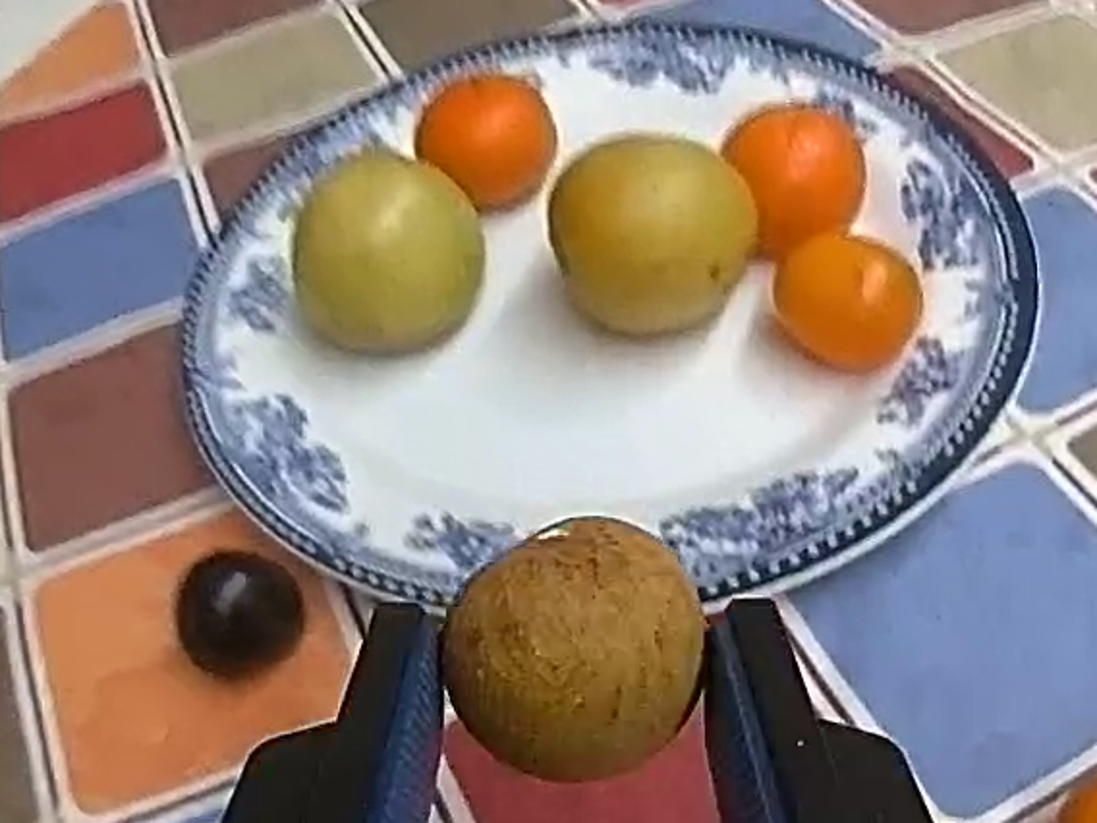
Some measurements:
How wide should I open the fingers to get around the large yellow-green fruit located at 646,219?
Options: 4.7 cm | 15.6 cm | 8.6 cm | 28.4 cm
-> 4.7 cm
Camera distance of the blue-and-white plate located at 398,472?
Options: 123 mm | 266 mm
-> 266 mm
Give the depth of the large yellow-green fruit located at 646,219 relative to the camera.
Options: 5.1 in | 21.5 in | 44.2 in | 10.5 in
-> 10.5 in
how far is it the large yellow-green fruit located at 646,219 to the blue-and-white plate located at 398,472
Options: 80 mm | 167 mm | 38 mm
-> 80 mm
